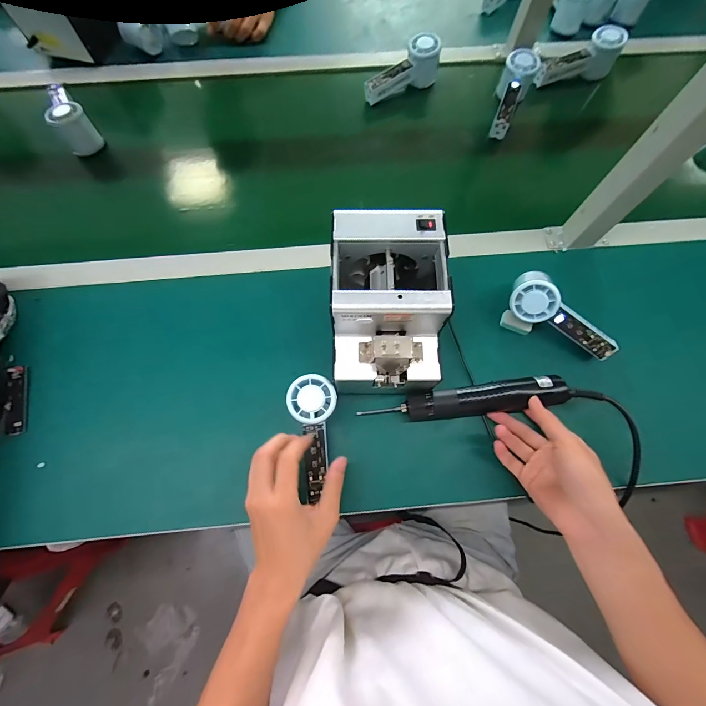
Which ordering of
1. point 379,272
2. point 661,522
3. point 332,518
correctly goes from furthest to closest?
1. point 661,522
2. point 379,272
3. point 332,518

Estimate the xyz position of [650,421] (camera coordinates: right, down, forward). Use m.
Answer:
(0.683, 0.157, 0.773)

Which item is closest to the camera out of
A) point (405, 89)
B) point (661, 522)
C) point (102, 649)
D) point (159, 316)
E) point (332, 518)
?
point (332, 518)

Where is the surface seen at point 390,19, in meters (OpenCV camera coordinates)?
(0.079, -0.704, 0.711)

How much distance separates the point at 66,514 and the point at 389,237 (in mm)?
529

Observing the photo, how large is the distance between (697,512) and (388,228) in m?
1.368

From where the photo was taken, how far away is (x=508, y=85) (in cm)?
59.8

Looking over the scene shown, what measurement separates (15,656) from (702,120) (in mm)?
1799

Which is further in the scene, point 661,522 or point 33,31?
point 661,522

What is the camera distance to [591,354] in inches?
17.96

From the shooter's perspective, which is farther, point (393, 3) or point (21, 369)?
point (393, 3)

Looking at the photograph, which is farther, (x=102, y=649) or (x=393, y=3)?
(x=102, y=649)

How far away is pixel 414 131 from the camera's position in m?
0.737

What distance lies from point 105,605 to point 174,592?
0.190m

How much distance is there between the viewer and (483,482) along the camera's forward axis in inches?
16.48

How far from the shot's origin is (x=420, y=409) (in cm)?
41.9

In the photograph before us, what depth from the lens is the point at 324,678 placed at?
0.867 ft

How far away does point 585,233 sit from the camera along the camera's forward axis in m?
0.497

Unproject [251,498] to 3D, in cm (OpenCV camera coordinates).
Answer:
(-10.0, 14.4, 33.4)

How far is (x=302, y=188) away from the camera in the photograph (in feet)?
3.235

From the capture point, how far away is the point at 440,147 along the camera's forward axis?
0.754 m

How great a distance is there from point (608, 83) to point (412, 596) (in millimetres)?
1256

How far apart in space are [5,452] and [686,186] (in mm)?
1700
